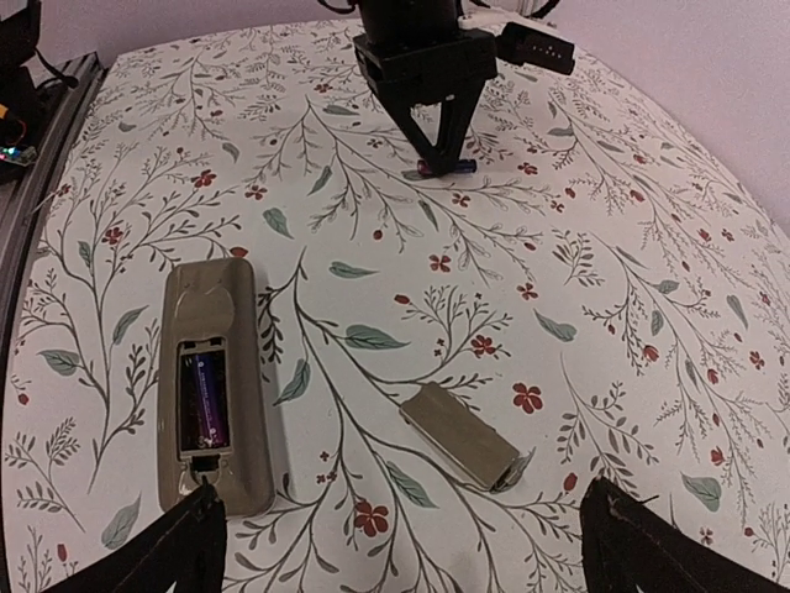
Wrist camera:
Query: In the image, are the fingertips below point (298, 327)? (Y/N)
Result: Y.
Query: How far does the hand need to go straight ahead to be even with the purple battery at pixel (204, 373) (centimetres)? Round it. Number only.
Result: 7
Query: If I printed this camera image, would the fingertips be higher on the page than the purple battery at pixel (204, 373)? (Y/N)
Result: N.
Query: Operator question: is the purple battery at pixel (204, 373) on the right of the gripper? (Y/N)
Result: N.
